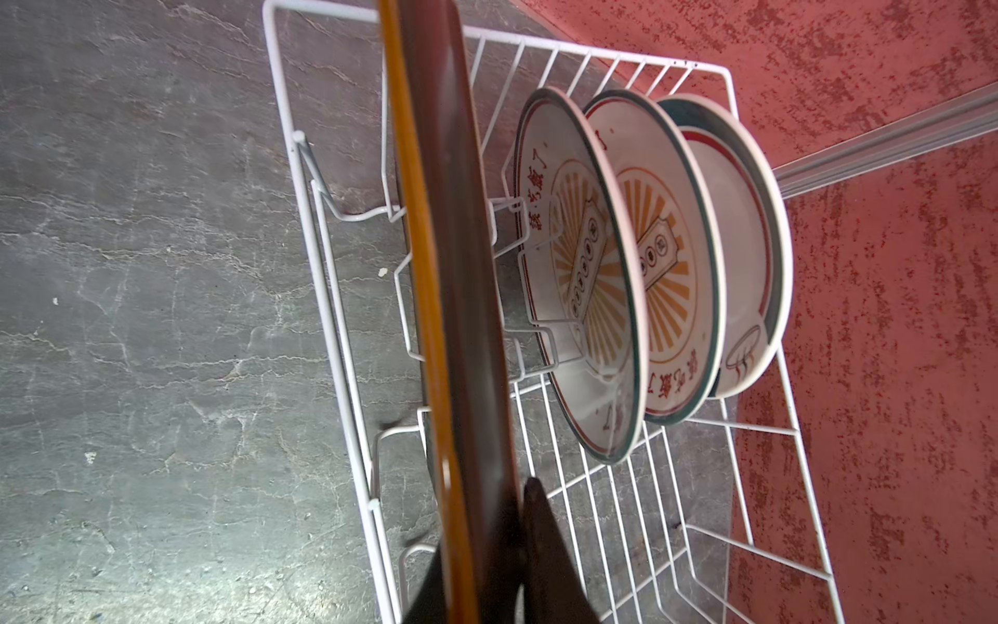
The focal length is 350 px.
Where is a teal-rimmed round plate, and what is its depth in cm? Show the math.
Location: (750, 243)
Edges: (711, 101), (761, 375)
Size in pixels = √((761 − 711)² + (375 − 101)²) = 279 px
Real size ≈ 14.2 cm
Distance from the camera = focal length × real size / size in pixels = 350 × 14.2 / 279 = 17.8 cm
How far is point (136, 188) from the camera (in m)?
0.207
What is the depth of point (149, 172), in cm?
21.0
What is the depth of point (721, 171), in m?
0.198
